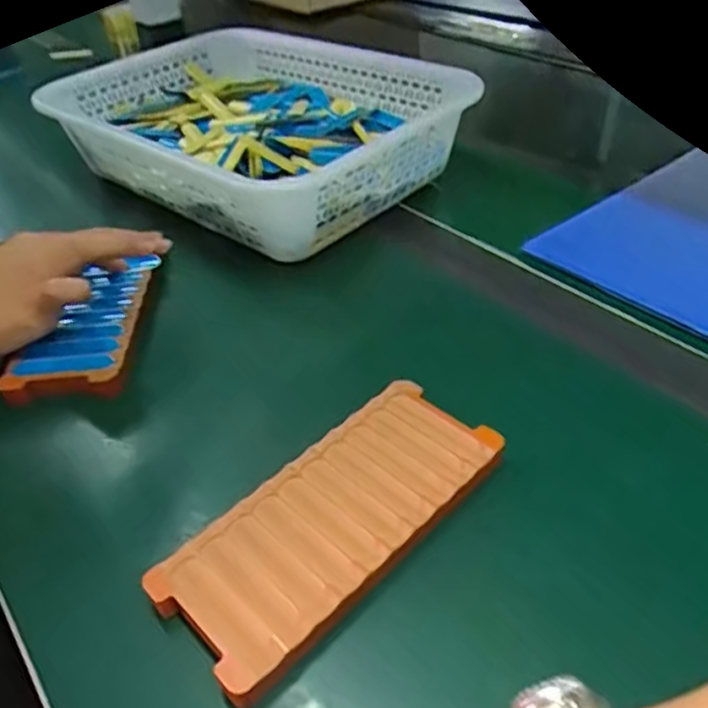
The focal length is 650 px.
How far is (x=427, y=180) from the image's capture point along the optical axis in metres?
0.593

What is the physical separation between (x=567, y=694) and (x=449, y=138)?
1.608ft

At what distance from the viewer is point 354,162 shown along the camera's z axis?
48.2 cm

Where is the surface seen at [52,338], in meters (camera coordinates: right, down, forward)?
(-0.198, -0.010, 0.429)

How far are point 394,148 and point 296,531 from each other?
1.059 feet

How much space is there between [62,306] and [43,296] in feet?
0.098

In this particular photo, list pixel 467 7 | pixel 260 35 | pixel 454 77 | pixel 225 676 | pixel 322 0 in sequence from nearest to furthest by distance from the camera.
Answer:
pixel 225 676 → pixel 454 77 → pixel 260 35 → pixel 322 0 → pixel 467 7

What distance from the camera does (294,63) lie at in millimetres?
724

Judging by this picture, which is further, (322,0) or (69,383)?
(322,0)

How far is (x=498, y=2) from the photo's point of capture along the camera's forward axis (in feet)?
4.961

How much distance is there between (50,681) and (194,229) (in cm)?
40.0

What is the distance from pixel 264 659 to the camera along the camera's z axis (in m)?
0.264

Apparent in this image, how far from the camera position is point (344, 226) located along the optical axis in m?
0.522

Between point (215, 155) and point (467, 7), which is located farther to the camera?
point (467, 7)

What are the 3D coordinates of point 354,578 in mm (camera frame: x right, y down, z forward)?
(0, 99, 289)

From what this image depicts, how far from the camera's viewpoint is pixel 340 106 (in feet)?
2.177

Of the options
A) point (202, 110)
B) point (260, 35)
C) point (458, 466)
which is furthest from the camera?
point (260, 35)

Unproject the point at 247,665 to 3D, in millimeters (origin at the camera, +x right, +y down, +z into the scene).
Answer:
(-43, 125, 263)

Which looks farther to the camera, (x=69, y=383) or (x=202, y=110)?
(x=202, y=110)

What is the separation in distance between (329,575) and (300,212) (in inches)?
10.86

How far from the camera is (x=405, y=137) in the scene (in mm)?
517

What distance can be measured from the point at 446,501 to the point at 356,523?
0.150 feet

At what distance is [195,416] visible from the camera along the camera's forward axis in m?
0.567
